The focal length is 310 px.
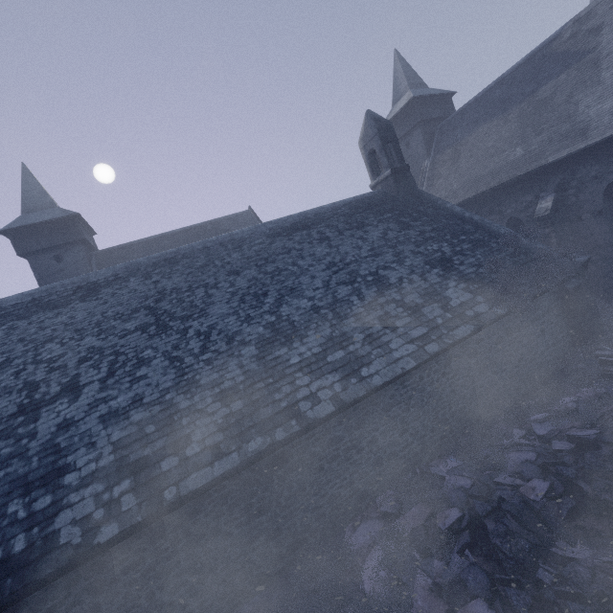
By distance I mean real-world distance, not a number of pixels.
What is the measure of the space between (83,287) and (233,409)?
7.88 meters

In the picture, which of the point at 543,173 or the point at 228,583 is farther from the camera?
the point at 543,173

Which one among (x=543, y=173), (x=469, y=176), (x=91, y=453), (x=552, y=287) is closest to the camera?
(x=91, y=453)

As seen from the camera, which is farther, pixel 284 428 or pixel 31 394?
pixel 31 394

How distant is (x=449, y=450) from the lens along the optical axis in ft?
27.8

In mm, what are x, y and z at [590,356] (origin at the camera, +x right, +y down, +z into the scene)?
(9591, 1698, 10352)

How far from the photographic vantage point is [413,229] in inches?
527

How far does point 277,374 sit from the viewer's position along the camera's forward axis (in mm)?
8188

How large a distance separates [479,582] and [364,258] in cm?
942

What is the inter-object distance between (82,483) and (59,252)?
19.5 metres

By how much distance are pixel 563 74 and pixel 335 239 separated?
1399cm

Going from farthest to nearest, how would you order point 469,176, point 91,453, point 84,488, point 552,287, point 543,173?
point 469,176 → point 543,173 → point 552,287 → point 91,453 → point 84,488

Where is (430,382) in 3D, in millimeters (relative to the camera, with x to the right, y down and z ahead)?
(3557, 2184, 8789)

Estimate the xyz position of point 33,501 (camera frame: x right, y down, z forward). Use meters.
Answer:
(-5.47, 3.90, 6.13)

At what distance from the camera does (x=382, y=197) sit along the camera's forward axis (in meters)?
15.6

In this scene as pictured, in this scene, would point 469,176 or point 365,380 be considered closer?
point 365,380

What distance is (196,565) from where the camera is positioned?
634 cm

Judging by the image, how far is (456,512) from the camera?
6230mm

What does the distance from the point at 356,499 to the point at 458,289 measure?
24.0ft

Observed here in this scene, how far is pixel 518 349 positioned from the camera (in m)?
10.2

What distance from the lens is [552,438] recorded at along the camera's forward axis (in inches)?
299

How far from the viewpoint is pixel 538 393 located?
9.52 meters

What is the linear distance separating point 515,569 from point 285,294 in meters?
8.26
